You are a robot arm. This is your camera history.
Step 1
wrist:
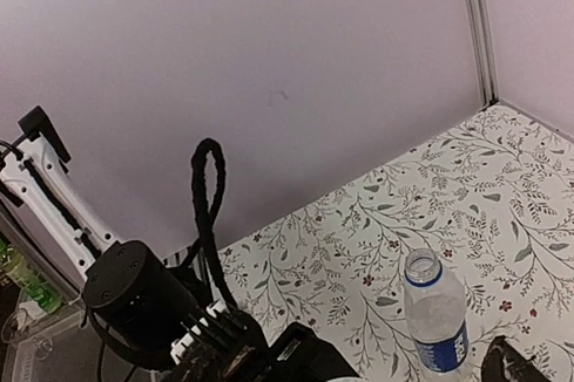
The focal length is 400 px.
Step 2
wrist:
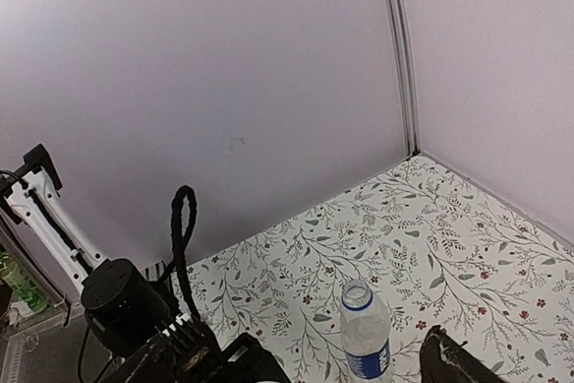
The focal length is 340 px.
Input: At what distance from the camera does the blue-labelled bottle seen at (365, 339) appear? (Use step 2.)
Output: The distance from the camera to the blue-labelled bottle seen at (365, 339) is 0.317 meters.
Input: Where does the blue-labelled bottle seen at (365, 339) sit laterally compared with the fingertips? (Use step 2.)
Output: Centering the tool tip on the blue-labelled bottle seen at (365, 339) calls for a sideways translation of 0.075 meters to the right.
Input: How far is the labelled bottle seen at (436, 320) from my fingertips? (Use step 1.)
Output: From the end effector fingertips to the labelled bottle seen at (436, 320) it is 0.251 meters.
